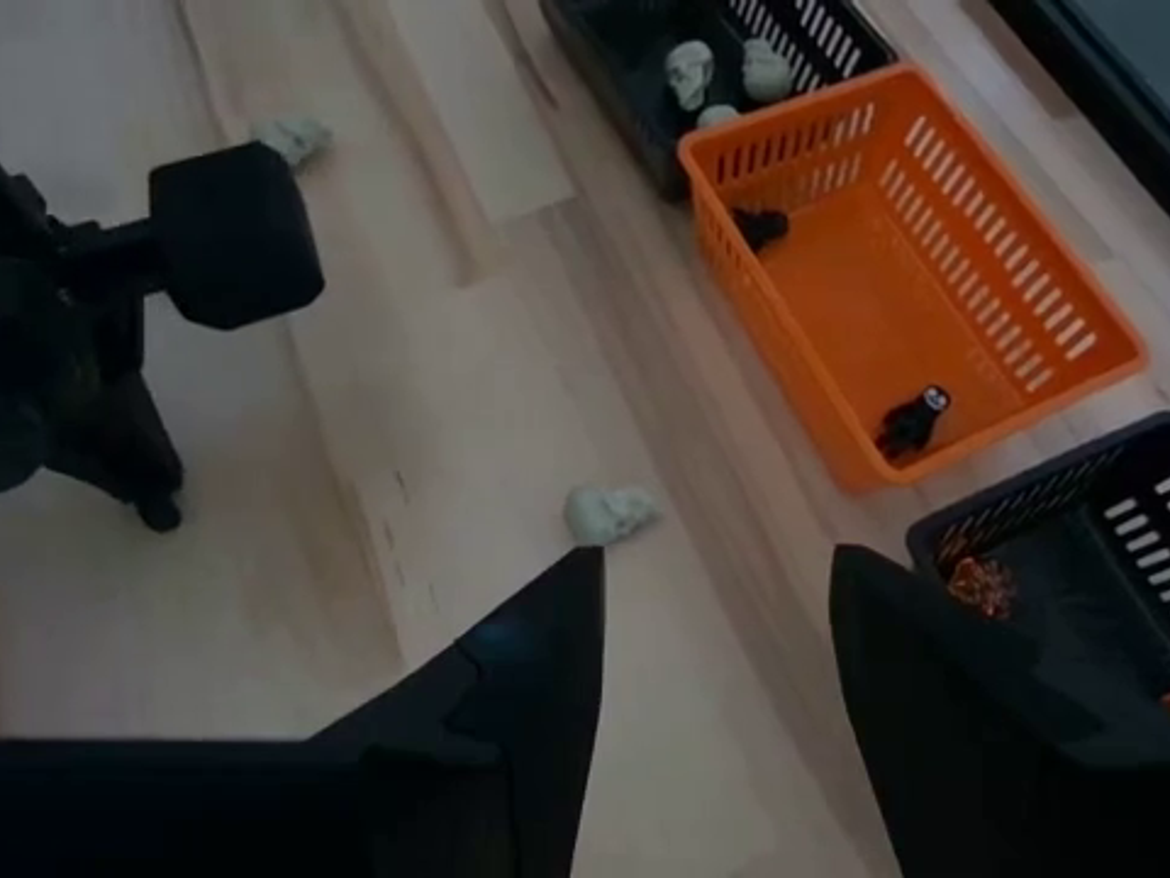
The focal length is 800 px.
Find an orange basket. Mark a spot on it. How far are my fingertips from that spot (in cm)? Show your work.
Where the fingertips would meet: pixel (714, 579), depth: about 10.9 cm
Orange basket: pixel (920, 289), depth: about 34.6 cm
Ahead = object depth - fingertip depth = 34.6 - 10.9 = 23.7 cm
Right of the fingertips: about 11.3 cm
Down from the fingertips: about -8.7 cm
Total distance = sqrt(ahead^2 + right^2 + down^2) = sqrt(23.7^2 + 11.3^2 + (-8.7)^2) = 27.7 cm
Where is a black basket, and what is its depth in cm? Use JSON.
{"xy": [834, 40], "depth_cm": 34.8}
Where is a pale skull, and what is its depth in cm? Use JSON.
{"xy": [688, 64], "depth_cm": 36.5}
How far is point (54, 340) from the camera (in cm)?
18.9
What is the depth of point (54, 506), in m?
0.290
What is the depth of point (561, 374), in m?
0.322
